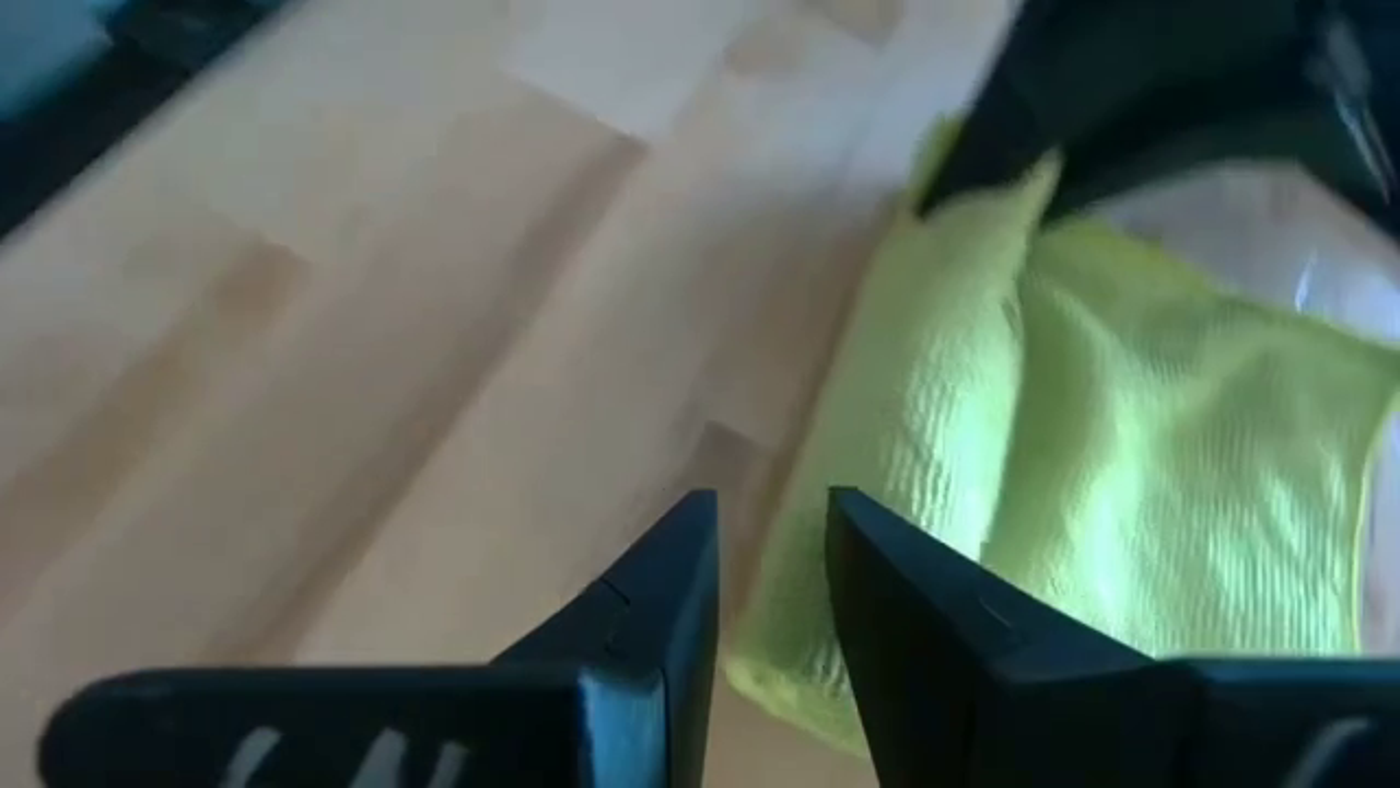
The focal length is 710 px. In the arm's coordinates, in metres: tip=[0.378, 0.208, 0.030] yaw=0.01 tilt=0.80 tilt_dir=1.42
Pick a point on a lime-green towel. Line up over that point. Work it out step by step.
Lime-green towel: pixel (1110, 423)
Going straight down, the gripper lands at: (736, 562)
Gap right in the picture ~ 0.083 m
Gap up in the picture ~ 0.031 m
Picture right, in the arm's axes = (cos(yaw), sin(yaw)) = (cos(0.01), sin(0.01)) = (1.000, 0.010)
Picture up, in the arm's axes = (-sin(yaw), cos(yaw)) = (-0.010, 1.000)
Move = gap right * picture right + gap up * picture up = 0.083 * (1.000, 0.010) + 0.031 * (-0.010, 1.000) = (0.083, 0.032) m
New position = tip + move = (0.378, 0.208) + (0.083, 0.032) = (0.461, 0.240) m
Length of the move = sqrt(0.083**2 + 0.032**2) = 0.089 m
Lined up before moving (within 0.02 m)? 0.089 >= 0.02, so no
